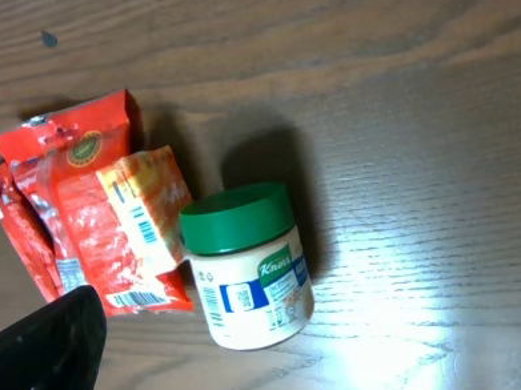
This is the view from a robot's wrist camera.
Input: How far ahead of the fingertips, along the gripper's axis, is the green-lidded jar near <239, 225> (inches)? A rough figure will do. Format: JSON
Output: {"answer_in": 5}
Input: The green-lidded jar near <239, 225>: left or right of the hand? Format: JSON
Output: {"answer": "left"}
